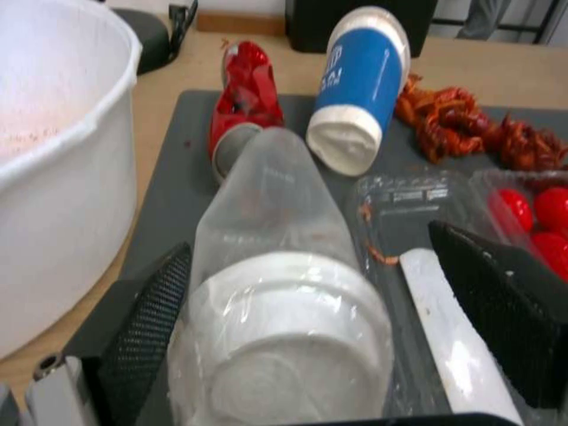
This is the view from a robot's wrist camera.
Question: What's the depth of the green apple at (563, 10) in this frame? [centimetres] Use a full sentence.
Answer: No green apple in view, so I can't say.

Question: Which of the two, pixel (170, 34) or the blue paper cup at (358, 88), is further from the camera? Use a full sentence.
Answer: Given pixel (170, 34) and the blue paper cup at (358, 88), the farther one from the lens is pixel (170, 34).

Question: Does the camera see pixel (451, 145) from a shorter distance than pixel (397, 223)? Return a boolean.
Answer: false

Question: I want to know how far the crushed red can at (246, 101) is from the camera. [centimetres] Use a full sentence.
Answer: The distance between the lens and the crushed red can at (246, 101) is 24.6 centimetres.

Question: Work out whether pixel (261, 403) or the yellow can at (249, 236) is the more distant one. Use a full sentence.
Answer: I don't see a yellow can.

